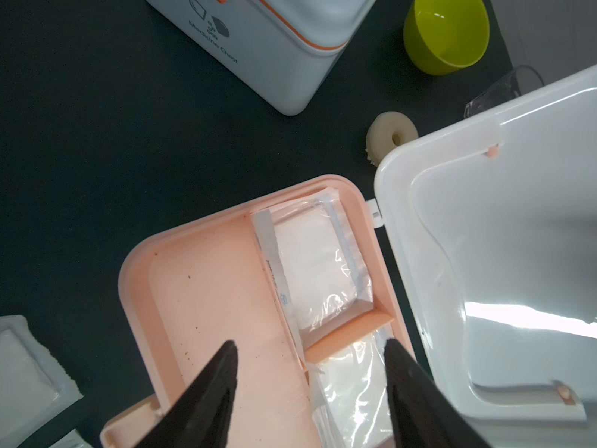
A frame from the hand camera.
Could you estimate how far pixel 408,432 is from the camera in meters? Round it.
0.08 metres

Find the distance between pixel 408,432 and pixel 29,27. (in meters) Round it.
0.41 metres

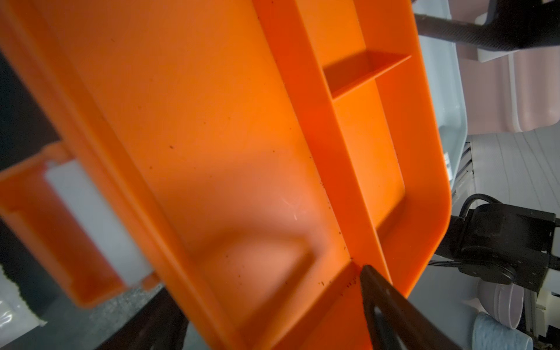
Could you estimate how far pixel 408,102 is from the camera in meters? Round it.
0.12 metres

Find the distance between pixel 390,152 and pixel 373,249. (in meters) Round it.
0.06 metres

